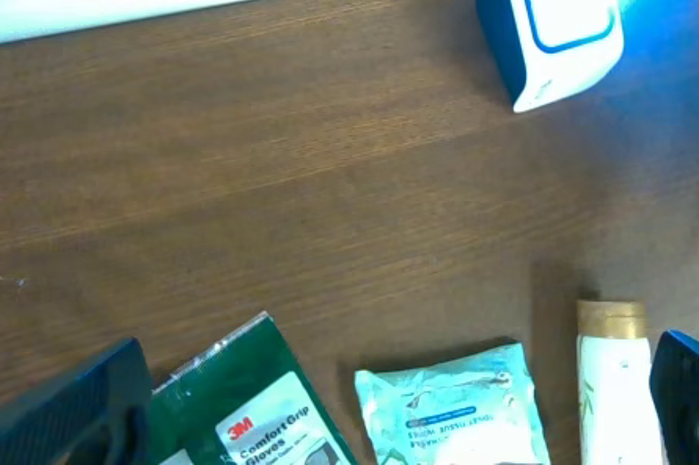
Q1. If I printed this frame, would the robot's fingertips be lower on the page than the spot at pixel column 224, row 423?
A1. No.

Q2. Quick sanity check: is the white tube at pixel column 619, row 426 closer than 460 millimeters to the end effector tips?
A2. Yes.

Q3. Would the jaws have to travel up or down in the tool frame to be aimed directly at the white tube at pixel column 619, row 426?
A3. Down.

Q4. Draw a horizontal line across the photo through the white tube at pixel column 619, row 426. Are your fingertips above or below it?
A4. Above.

